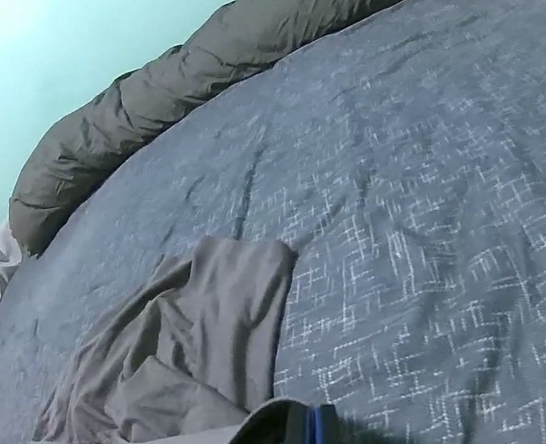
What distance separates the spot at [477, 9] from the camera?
0.439 meters
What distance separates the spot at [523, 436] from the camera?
0.100 meters
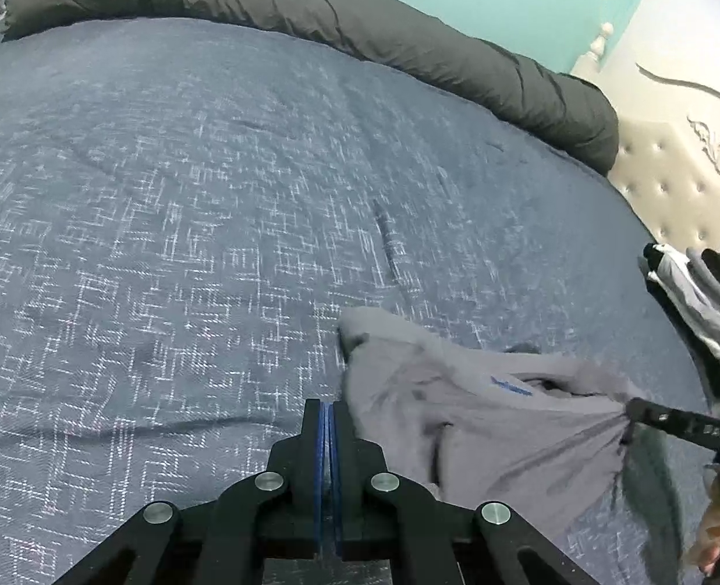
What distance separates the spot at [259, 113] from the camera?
0.337 meters
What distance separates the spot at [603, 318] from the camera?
0.390 meters
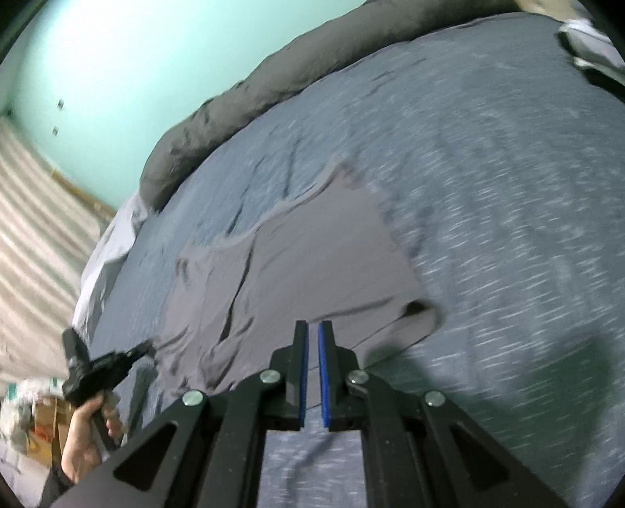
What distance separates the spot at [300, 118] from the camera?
0.527 meters
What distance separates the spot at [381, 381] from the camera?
0.074 meters
